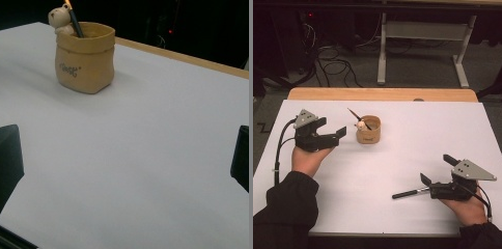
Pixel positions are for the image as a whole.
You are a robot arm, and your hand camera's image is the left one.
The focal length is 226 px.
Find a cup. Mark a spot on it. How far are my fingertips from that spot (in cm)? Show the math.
Where the fingertips would meet: at (124, 137), depth ≈ 11.2 cm
Cup: at (85, 64), depth ≈ 28.6 cm
Ahead = object depth - fingertip depth = 28.6 - 11.2 = 17.4 cm
Right of the fingertips ≈ -3.5 cm
Down from the fingertips ≈ -8.2 cm
Total distance = sqrt(ahead^2 + right^2 + down^2) = sqrt(17.4^2 + (-3.5)^2 + (-8.2)^2) = 19.6 cm
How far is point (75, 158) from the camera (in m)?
0.217
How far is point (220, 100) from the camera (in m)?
0.309
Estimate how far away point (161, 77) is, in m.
0.362
